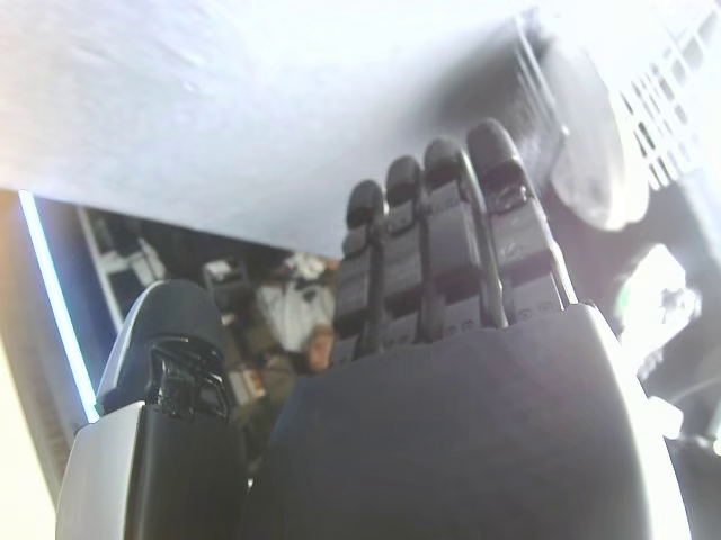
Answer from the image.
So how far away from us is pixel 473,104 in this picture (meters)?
Pixel 473,104 sits about 0.400 m away.

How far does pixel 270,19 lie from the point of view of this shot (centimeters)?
About 20.7 cm from the camera.

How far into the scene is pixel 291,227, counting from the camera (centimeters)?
Somewhere near 50.3 cm.

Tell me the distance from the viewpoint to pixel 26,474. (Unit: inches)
Roughly 14.3 in.

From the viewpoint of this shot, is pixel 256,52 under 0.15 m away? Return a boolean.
False

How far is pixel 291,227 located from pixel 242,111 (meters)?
Close to 0.244 m.

